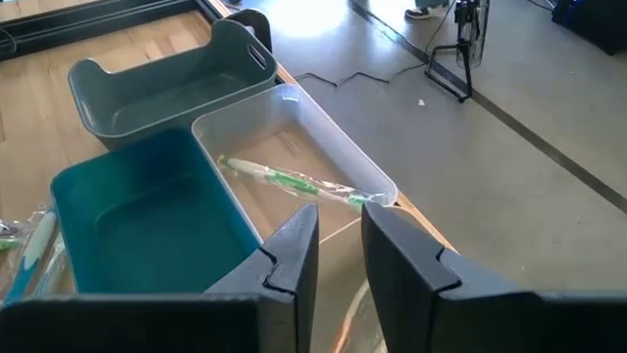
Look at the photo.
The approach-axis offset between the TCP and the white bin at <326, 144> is 271 mm.
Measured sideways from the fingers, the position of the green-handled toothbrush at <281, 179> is 42 mm to the left.
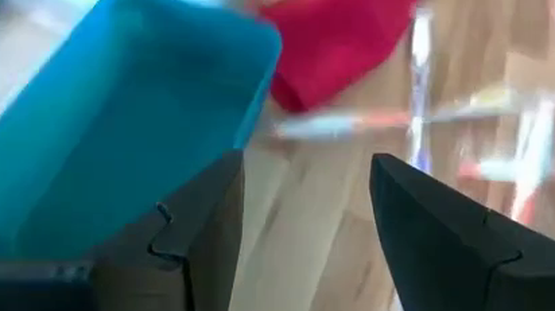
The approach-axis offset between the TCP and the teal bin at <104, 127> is 187 mm.
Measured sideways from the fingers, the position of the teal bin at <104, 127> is 127 mm to the left.
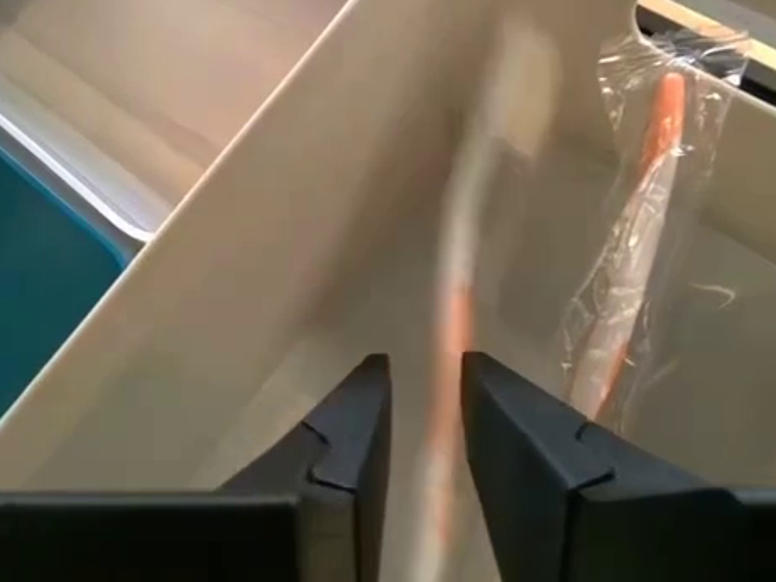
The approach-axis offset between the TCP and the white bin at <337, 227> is 42 mm.
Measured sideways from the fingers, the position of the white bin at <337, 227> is 22 mm to the left.
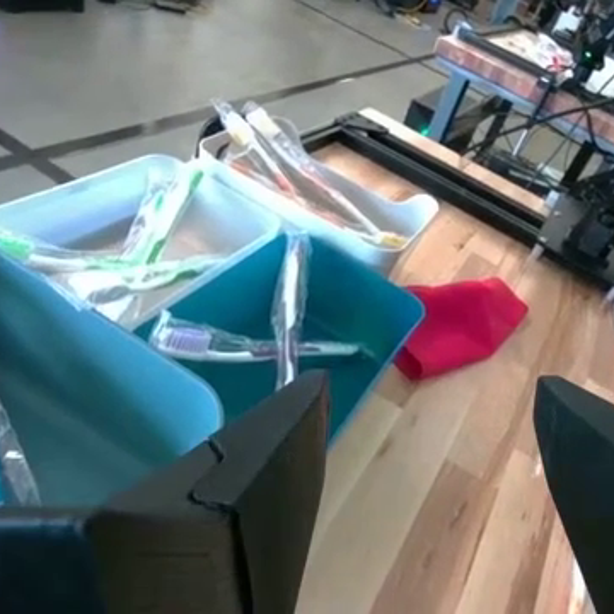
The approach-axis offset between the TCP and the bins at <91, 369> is 172 mm.
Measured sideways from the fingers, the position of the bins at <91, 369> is 169 mm to the left.
